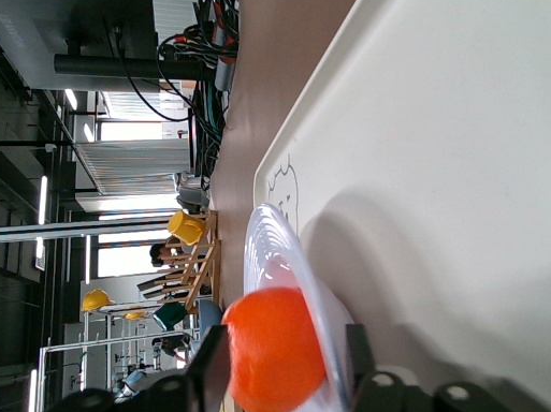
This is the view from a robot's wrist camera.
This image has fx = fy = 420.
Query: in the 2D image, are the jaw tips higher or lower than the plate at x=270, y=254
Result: Lower
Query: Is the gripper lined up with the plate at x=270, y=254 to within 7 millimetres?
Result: No
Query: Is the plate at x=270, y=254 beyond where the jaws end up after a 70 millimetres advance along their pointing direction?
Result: Yes
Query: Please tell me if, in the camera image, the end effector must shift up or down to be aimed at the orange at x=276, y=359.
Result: down
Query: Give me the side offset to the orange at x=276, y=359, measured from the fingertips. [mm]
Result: 8 left
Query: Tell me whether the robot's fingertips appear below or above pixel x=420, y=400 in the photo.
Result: Above
